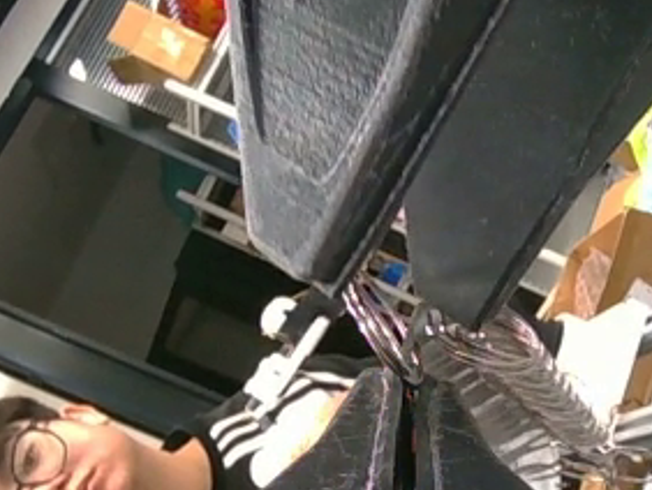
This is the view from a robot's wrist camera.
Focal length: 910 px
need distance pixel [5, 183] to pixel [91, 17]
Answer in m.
approx. 0.83m
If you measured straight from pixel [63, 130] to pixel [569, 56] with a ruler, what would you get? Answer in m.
approx. 4.33m
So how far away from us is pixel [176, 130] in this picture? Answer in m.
approx. 4.10m
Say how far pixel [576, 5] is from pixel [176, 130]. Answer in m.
approx. 4.04m
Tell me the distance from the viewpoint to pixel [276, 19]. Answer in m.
approx. 0.12m
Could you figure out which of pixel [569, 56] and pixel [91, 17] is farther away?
pixel [91, 17]
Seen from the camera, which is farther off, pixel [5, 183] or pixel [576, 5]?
pixel [5, 183]
